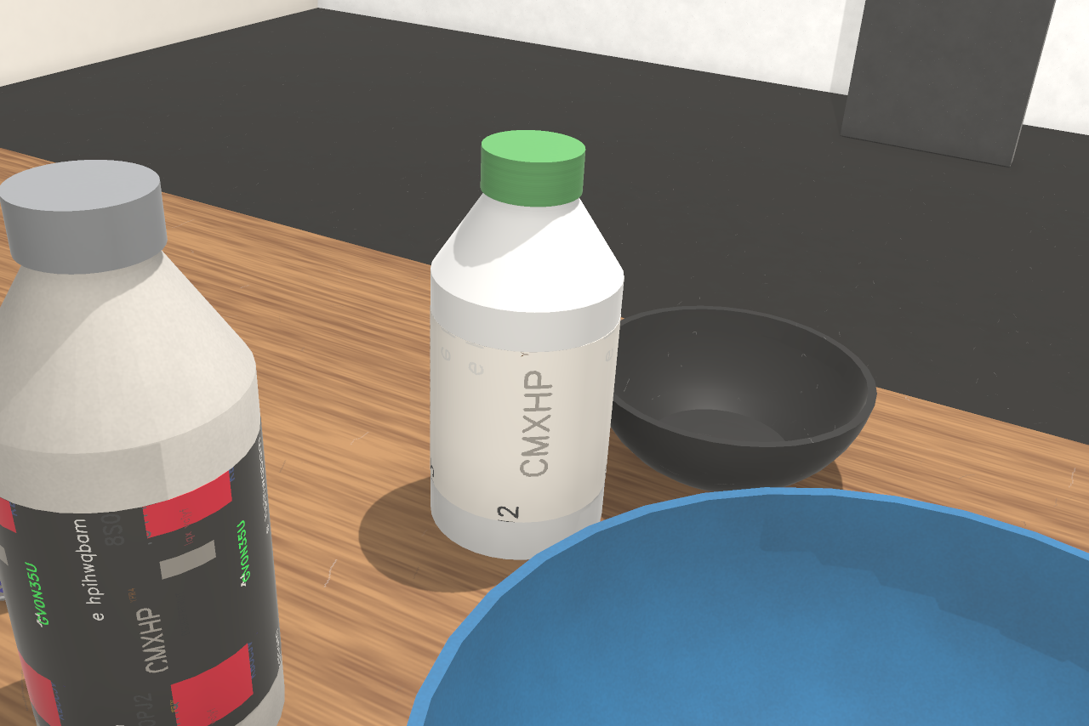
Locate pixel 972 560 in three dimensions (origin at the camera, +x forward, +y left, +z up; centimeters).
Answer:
(26.6, -10.5, -4.9)

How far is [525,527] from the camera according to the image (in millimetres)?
341

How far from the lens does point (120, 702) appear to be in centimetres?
24.4

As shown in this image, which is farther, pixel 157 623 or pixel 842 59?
pixel 842 59

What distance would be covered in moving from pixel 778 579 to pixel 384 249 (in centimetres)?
193.6

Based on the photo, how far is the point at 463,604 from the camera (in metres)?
0.33

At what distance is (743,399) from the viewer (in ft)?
1.40

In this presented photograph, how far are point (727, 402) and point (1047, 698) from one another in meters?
0.19

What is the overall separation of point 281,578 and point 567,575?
12.3 centimetres

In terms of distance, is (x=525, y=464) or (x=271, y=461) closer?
(x=525, y=464)

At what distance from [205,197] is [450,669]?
2.29m

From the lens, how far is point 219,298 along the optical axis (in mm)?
500

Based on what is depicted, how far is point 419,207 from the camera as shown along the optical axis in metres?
2.37

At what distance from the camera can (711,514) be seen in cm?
26.7

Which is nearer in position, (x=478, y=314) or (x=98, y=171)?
(x=98, y=171)

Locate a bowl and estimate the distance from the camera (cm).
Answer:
[735, 396], 42.9 cm

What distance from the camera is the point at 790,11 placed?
337.0 centimetres

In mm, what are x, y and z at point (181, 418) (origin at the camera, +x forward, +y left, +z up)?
(220, 74, -11)
